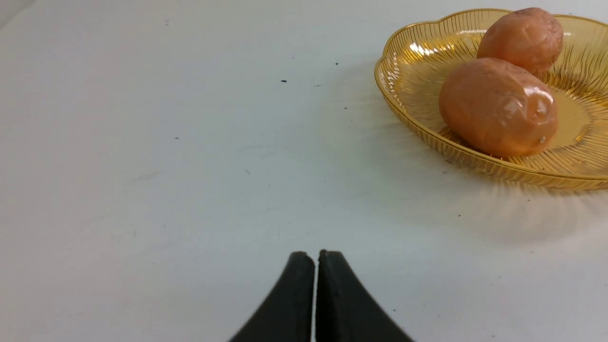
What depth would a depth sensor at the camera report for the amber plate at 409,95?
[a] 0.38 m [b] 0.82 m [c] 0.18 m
[a] 0.38 m

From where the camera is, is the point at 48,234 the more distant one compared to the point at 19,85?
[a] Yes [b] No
[b] No

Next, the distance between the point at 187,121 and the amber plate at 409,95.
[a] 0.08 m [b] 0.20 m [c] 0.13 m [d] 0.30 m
[b] 0.20 m

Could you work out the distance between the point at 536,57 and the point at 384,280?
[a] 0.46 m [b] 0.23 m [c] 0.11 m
[b] 0.23 m

